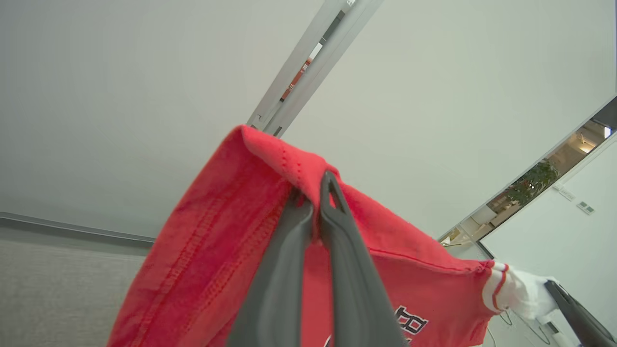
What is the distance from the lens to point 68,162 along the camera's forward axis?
0.42 meters

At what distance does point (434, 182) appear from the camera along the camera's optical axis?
800 mm

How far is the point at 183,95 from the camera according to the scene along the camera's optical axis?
1.344ft

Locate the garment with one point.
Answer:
(216, 240)

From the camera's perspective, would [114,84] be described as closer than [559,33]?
Yes

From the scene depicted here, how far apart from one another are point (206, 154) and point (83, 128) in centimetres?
20.7

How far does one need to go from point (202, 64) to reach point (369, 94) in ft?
1.10

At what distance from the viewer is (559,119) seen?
0.79 m

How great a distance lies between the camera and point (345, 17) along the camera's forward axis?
41.0 cm

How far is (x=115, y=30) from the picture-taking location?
12.88 inches

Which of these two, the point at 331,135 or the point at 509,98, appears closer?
the point at 331,135

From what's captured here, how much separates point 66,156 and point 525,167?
1.40 m

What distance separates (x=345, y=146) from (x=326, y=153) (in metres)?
0.05

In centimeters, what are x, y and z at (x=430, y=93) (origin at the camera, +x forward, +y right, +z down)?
(56.3, 29.3, -17.3)

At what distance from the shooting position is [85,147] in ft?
1.36

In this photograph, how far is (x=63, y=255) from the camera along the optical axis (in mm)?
234

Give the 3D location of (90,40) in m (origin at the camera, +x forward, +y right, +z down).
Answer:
(0.326, -0.316, -0.182)

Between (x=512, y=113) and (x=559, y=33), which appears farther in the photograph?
(x=512, y=113)
